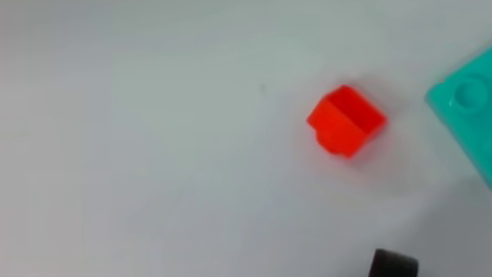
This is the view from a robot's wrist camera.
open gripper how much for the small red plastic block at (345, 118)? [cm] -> About 2 centimetres.
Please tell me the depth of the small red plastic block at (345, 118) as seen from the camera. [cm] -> About 21 centimetres.
